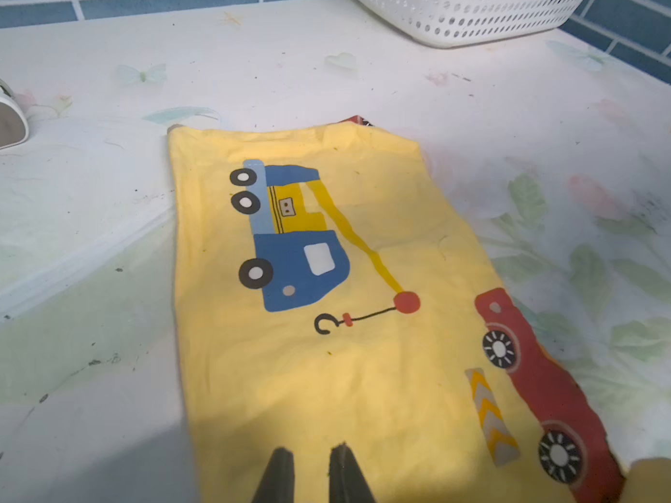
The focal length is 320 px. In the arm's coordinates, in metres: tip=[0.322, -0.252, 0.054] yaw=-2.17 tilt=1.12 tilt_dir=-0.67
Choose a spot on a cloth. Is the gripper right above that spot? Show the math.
Cloth: pixel (354, 329)
Spot straight below the gripper: (297, 467)
Gap right in the image ≈ 0.026 m
Gap up in the image ≈ 0.055 m
Image right, in the arm's axes = (cos(yaw), sin(yaw)) = (cos(-2.17), sin(-2.17)) = (-0.564, -0.826)
Image up, in the arm's axes = (-sin(yaw), cos(yaw)) = (0.826, -0.564)
Move = gap right × image right + gap up × image up = 0.026 × (-0.564, -0.826) + 0.055 × (0.826, -0.564) = (0.031, -0.052) m
Target = tip + move = (0.322, -0.252) + (0.031, -0.052) = (0.353, -0.304) m
Length of the move = √(0.031² + (-0.052)²) = 0.061 m
Lined up (within 0.02 m)? 0.061 ≥ 0.02, so no
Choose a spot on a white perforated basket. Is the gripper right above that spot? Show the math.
White perforated basket: pixel (454, 1)
Spot straight below the gripper: (297, 467)
Gap right in the image ≈ 0.147 m
Gap up in the image ≈ 0.385 m
Image right, in the arm's axes = (cos(yaw), sin(yaw)) = (cos(-2.17), sin(-2.17)) = (-0.564, -0.826)
Image up, in the arm's axes = (-sin(yaw), cos(yaw)) = (0.826, -0.564)
Move = gap right × image right + gap up × image up = 0.147 × (-0.564, -0.826) + 0.385 × (0.826, -0.564) = (0.235, -0.339) m
Target = tip + move = (0.322, -0.252) + (0.235, -0.339) = (0.557, -0.591) m
Length of the move = √(0.235² + (-0.339)²) = 0.412 m
Lined up (within 0.02 m)? 0.412 ≥ 0.02, so no
